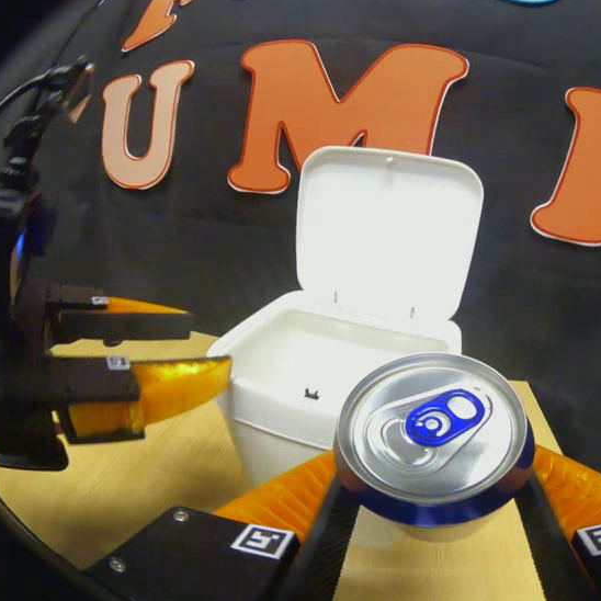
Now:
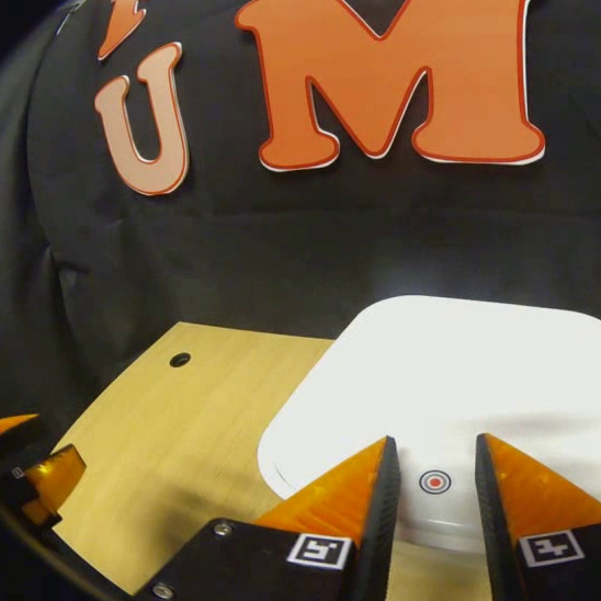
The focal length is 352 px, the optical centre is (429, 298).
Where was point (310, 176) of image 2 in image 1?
[263, 198]
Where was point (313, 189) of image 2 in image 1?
[262, 209]
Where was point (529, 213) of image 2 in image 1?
hidden
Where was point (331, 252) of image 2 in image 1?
[263, 264]
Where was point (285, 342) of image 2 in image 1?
[207, 341]
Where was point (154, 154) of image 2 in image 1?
[141, 152]
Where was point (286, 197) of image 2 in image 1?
[239, 212]
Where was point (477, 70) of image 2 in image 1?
[400, 138]
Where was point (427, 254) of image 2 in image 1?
hidden
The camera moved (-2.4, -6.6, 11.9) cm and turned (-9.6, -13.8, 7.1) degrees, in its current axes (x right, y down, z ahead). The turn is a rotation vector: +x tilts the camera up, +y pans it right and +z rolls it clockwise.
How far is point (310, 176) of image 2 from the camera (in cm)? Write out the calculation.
In image 1: (263, 198)
Lens distortion: too large to triangulate
Depth by eye ~ 40.7 cm
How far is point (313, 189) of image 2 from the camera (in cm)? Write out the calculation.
In image 1: (262, 209)
Lens distortion: too large to triangulate
Depth by eye ~ 42.2 cm
